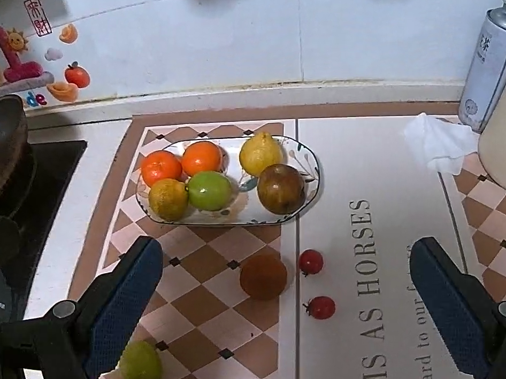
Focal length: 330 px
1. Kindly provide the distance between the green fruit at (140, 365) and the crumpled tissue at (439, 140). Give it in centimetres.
Approximately 53.1 cm.
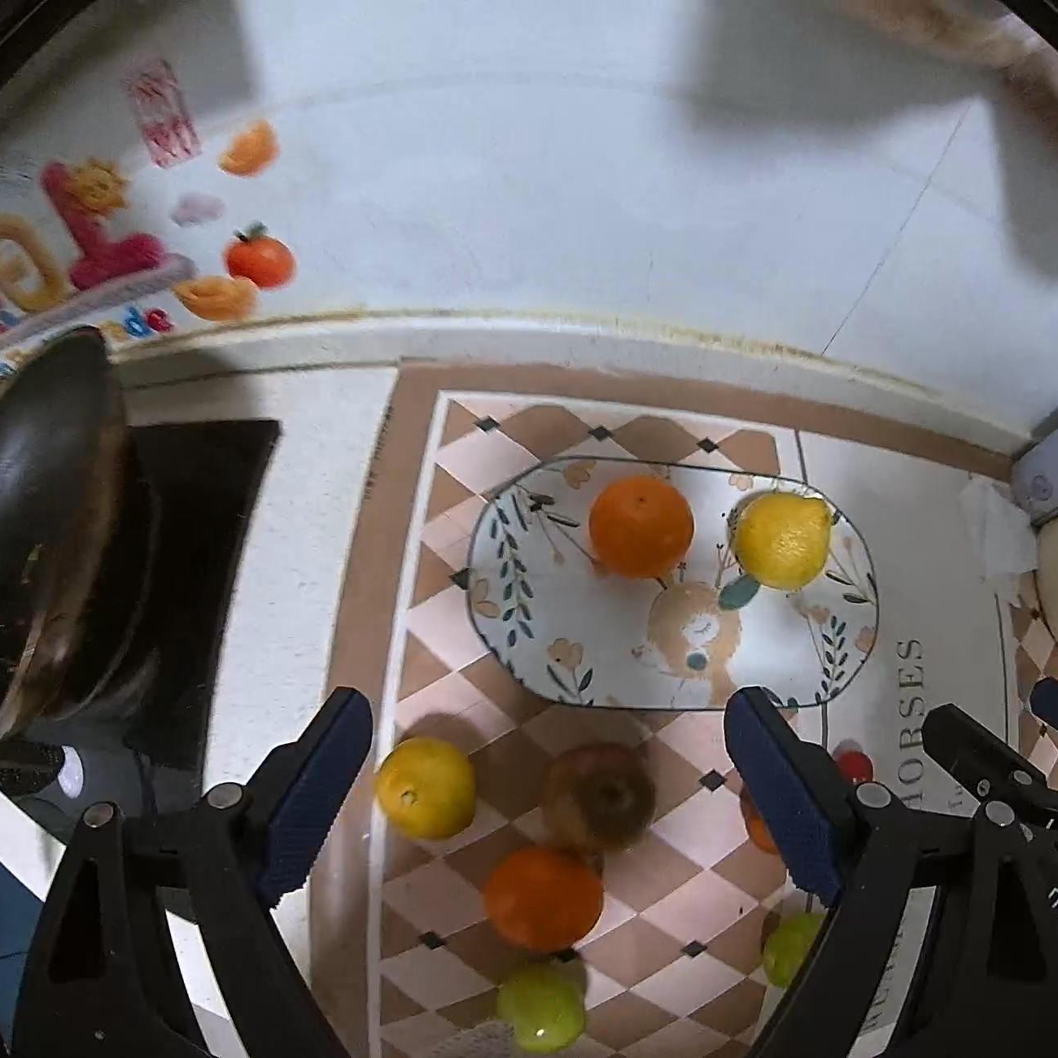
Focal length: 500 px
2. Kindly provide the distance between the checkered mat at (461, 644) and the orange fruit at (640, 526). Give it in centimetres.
Approximately 12.9 cm.
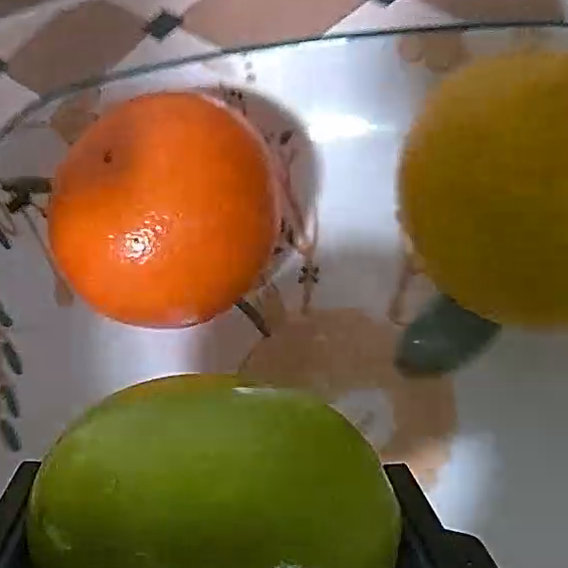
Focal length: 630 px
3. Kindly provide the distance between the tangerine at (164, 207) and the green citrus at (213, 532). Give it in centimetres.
Approximately 8.0 cm.
